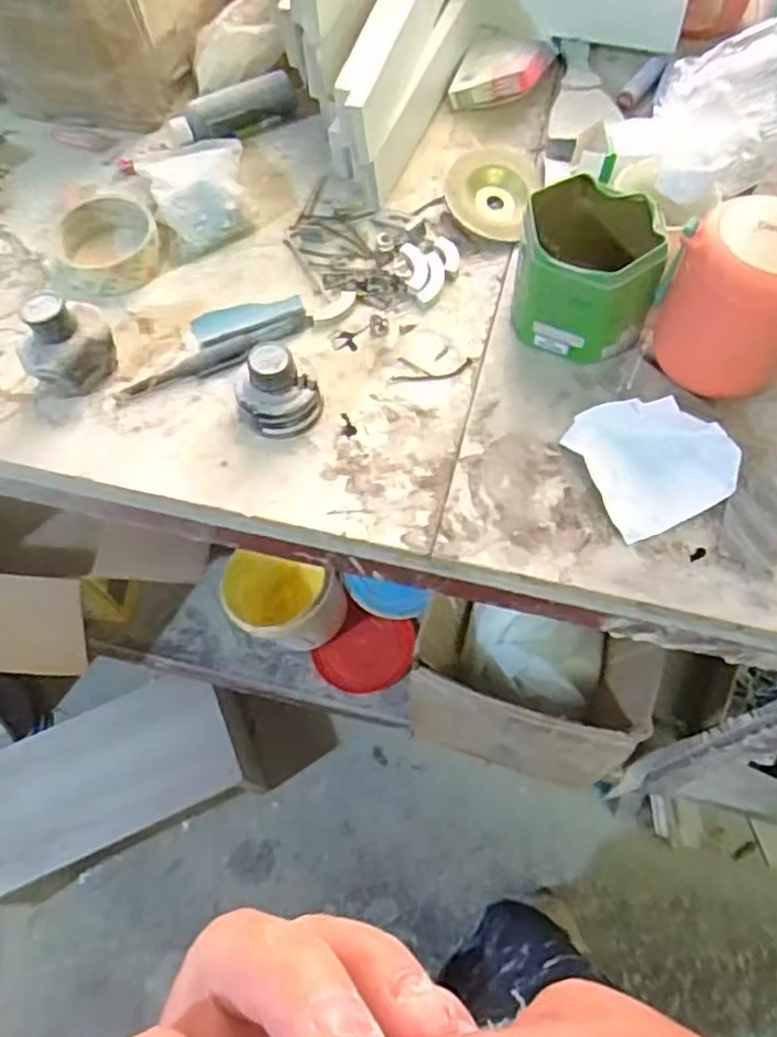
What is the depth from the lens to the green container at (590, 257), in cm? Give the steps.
Opposite edges: (586, 173), (586, 364)
True size across the view ≈ 14.2 cm
Apparent size = 364 - 173 = 191 px
Focal length ≈ 710 px
Distance from the camera = focal length · true size / apparent size = 710 · 14.2 / 191 = 52.8 cm
